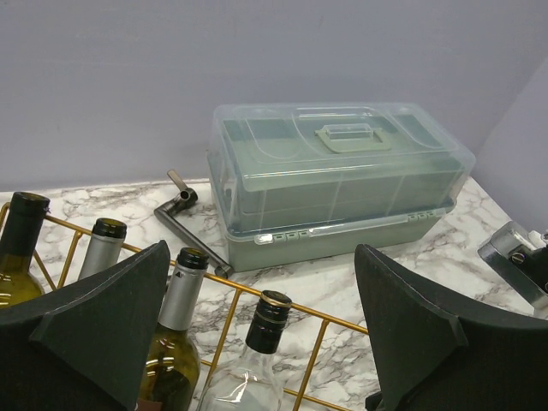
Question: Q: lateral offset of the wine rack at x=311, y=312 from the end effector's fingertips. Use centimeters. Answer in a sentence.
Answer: With respect to the gripper tips, the lateral displacement of the wine rack at x=311, y=312 is 3.8 centimeters right.

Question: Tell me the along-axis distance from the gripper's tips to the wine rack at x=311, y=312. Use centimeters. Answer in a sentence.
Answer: Only counting the approach direction, the wine rack at x=311, y=312 is forward of the fingertip plane by 4.4 centimeters.

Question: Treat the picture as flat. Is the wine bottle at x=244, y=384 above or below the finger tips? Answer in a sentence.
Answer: The wine bottle at x=244, y=384 appears below the finger tips in the picture.

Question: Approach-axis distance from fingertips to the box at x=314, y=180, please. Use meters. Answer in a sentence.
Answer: Along where the gripper points, the separation between its tips and the box at x=314, y=180 is 0.242 meters.

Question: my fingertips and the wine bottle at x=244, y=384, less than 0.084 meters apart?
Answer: No

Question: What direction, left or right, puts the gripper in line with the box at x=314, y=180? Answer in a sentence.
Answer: Horizontally, the box at x=314, y=180 is offset from the gripper to the right.

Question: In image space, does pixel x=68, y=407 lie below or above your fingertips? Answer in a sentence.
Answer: Pixel x=68, y=407 appears below the fingertips in the frame.

